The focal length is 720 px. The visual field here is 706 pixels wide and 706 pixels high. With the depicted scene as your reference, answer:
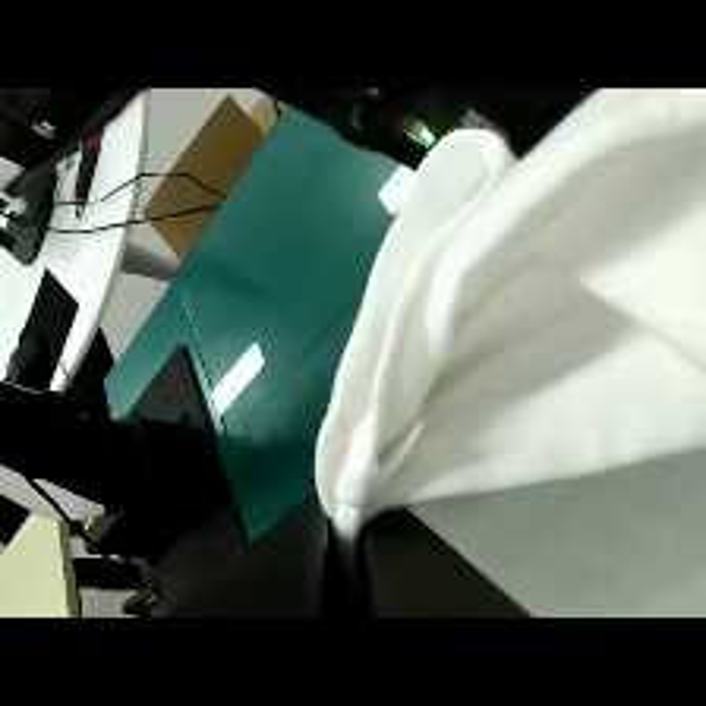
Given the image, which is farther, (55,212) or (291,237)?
(55,212)

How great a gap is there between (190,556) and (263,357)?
0.658 ft

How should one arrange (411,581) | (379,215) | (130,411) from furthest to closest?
(130,411)
(379,215)
(411,581)

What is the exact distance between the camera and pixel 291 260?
2.070ft

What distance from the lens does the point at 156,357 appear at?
0.794m

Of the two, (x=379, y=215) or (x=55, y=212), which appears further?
(x=55, y=212)

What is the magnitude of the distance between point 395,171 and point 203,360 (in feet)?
0.912

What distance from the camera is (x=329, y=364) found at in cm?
57.1

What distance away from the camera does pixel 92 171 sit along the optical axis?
3.323ft

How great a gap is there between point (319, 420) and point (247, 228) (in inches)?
8.97

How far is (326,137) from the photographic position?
24.32 inches

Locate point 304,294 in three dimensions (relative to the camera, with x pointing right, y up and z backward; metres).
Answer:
(-0.002, 0.083, -0.610)

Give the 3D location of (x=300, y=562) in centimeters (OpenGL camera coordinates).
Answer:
(-0.1, -2.7, -11.5)

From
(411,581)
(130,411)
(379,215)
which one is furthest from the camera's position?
(130,411)

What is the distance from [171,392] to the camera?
0.755 m

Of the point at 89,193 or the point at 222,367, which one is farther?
the point at 89,193

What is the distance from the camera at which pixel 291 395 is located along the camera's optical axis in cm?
60.2

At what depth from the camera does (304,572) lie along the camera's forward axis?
0.112 meters

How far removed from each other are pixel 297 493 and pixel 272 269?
0.207 m

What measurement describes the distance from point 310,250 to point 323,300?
0.171ft

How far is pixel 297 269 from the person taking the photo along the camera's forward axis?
0.622 m

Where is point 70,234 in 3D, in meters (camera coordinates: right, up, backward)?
(-0.340, 0.227, -1.043)

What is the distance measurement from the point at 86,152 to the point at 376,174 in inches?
24.94
